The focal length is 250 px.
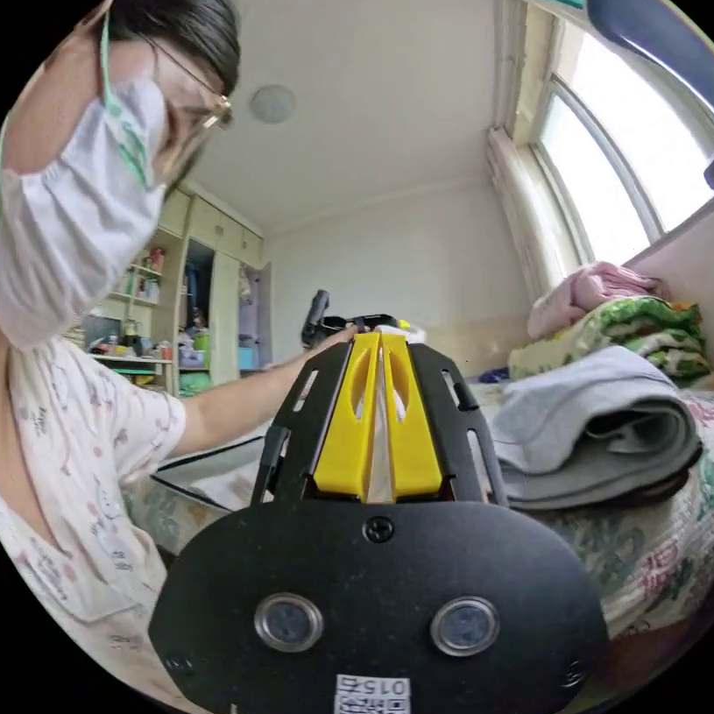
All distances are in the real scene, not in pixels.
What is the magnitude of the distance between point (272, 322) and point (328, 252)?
145.1 cm

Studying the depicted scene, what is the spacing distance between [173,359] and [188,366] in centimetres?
25.7

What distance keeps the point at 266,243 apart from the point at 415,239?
277.1cm

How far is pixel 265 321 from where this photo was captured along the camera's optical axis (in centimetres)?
403.1

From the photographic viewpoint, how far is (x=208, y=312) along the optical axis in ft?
10.819

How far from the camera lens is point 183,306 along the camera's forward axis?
3.008m

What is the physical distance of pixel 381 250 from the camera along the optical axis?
3284 mm

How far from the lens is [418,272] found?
120.80 inches

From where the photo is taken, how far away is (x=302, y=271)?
380.5cm

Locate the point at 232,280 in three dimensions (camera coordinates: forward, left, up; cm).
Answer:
(362.6, 204.3, 119.2)

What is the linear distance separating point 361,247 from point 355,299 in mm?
798

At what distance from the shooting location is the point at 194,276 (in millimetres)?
3153

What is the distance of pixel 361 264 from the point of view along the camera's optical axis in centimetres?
340.3

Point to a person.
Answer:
(75, 281)

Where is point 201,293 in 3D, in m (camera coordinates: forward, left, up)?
(3.284, 2.395, 0.905)
